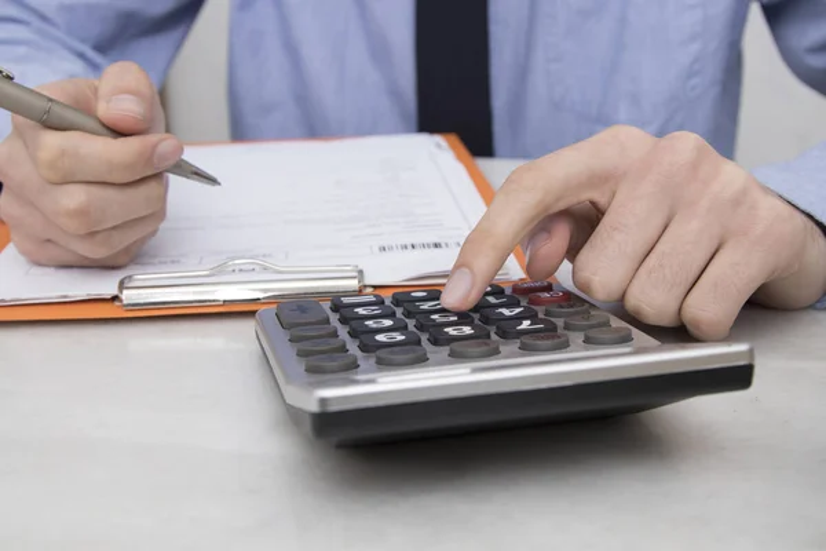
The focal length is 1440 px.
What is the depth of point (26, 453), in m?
0.474
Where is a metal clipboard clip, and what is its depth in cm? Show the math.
Position in the image: (234, 289)
Opposite edges: (119, 292), (361, 278)
Size in pixels = √((361 − 119)² + (292 − 278)²) = 242 px
True size ≈ 10.2 cm
Depth = focal length × true size ÷ size in pixels = 1440 × 10.2 ÷ 242 = 60.7 cm
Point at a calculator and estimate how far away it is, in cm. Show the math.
Position in the image: (478, 364)
Opposite edges: (267, 360), (750, 364)
Size in pixels = √((750 − 267)² + (364 − 360)²) = 483 px
True size ≈ 15.1 cm
Depth = focal length × true size ÷ size in pixels = 1440 × 15.1 ÷ 483 = 45.0 cm
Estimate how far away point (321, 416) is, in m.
0.425
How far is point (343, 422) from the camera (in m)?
0.427
